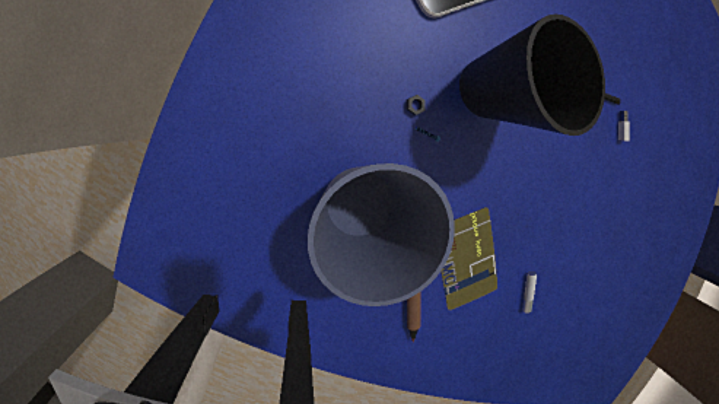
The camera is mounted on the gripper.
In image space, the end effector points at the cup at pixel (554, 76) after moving up.
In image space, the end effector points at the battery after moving down.
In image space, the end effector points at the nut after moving up.
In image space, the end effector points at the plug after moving up.
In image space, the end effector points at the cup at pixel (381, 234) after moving up.
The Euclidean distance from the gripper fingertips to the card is 19 centimetres.
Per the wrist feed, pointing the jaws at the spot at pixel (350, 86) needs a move up.
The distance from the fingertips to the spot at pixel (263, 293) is 11 centimetres.
